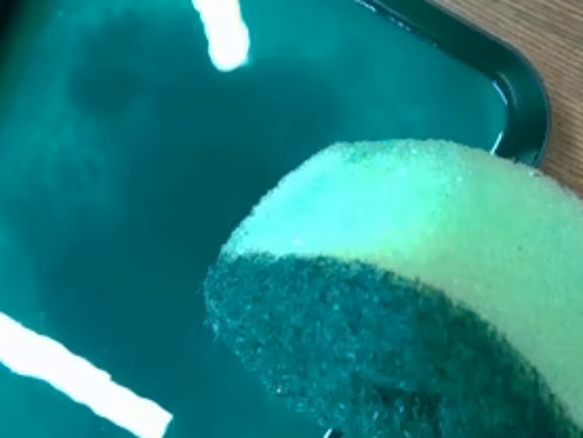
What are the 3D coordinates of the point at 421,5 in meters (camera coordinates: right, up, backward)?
(0.040, 0.065, -0.203)

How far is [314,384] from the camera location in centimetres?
7.8

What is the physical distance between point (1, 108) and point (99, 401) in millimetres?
113

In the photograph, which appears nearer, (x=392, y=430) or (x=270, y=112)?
(x=392, y=430)

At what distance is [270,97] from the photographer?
0.246m

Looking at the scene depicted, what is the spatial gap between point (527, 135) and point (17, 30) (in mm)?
180

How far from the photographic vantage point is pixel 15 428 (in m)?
0.289

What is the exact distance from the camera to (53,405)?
0.284m

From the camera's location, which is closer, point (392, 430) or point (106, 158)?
point (392, 430)

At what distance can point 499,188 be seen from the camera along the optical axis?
0.069m

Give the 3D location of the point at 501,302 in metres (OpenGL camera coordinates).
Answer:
(0.019, -0.008, -0.061)

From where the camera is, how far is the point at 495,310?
0.200 feet

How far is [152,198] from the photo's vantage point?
262mm

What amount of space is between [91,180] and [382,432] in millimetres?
211

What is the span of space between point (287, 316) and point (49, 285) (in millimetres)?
218

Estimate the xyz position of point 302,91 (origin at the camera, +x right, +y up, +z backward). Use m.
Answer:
(0.005, 0.045, -0.243)

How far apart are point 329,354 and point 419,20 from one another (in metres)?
0.172

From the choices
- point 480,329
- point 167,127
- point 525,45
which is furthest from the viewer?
point 167,127

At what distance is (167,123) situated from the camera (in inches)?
10.06

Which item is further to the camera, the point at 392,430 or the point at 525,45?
the point at 525,45

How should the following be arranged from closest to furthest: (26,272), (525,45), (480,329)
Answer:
1. (480,329)
2. (525,45)
3. (26,272)

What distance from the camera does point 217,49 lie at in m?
0.247

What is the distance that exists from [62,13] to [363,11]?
104mm
